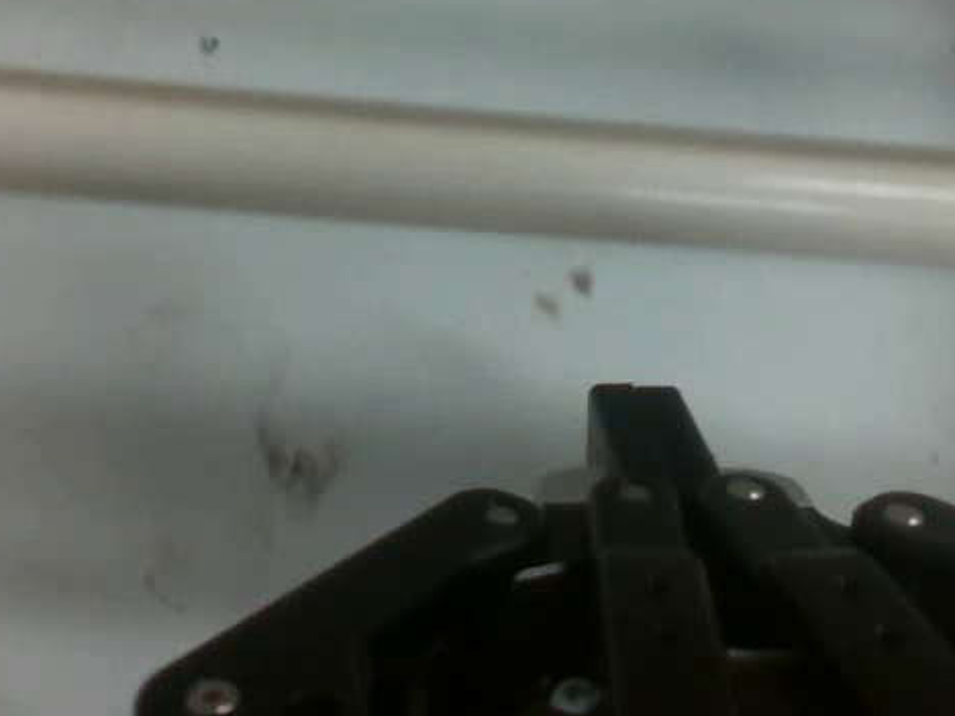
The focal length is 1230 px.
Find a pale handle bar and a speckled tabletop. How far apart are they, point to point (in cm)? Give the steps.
Pale handle bar: at (433, 164), depth ≈ 17.3 cm
Speckled tabletop: at (88, 417), depth ≈ 26.7 cm
Offset across the image ≈ 8.9 cm
Depth offset = 26.7 − 17.3 = 9.4 cm
Distance = √(offset across the image² + depth offset²) = √(8.9² + 9.4²) = 12.9 cm
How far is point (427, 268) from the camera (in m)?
0.30
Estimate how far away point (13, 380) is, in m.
0.27
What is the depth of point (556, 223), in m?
0.17
